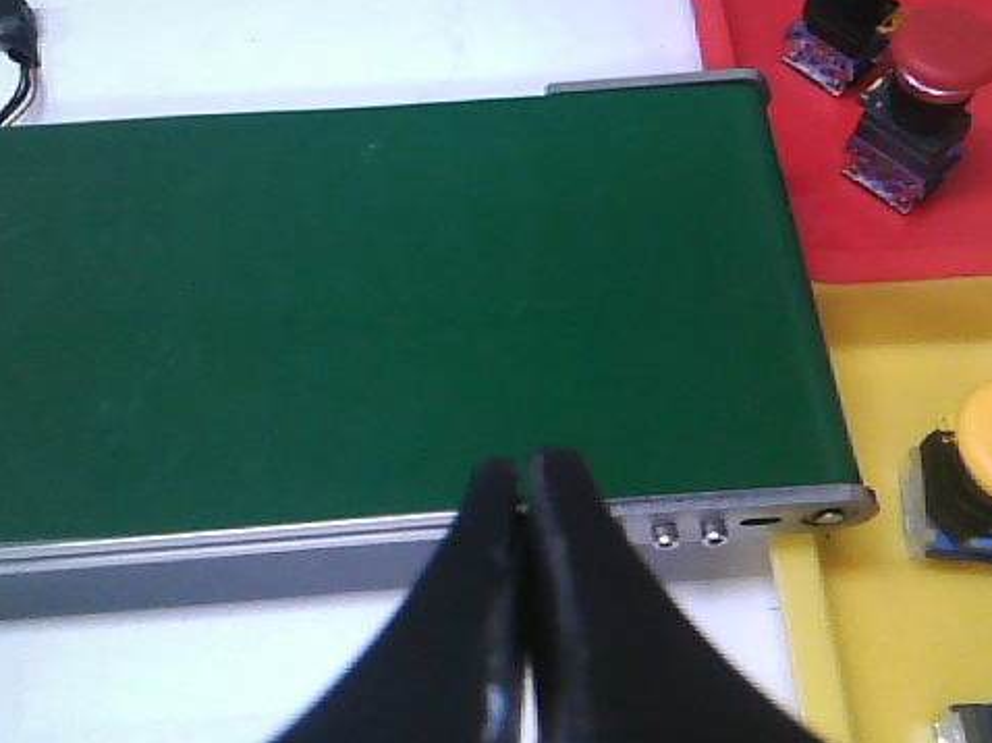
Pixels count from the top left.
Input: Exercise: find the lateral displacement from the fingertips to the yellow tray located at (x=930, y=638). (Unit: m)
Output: 0.125 meters to the right
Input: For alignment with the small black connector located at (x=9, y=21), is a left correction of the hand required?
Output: Yes
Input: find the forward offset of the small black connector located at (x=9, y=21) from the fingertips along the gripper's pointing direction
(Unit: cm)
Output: 37.0 centimeters
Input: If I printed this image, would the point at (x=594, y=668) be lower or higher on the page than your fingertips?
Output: Lower
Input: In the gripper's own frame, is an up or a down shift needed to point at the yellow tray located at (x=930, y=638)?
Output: Down
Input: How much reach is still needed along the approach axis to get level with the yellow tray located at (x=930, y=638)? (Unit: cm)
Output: 16.5 centimeters
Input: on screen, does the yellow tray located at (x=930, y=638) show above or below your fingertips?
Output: Below
